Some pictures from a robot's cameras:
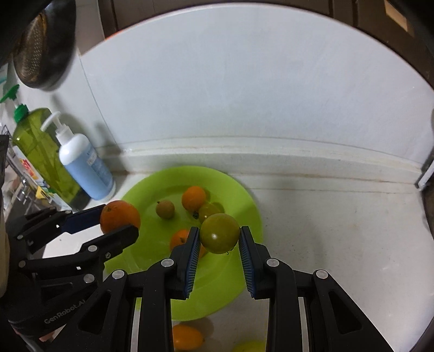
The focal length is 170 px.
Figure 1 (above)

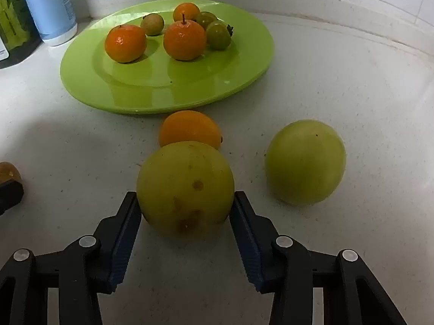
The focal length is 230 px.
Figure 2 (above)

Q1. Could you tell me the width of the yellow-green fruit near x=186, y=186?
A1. 0.046 m

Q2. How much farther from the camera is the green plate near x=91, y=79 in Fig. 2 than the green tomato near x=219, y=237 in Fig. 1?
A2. 0.094 m

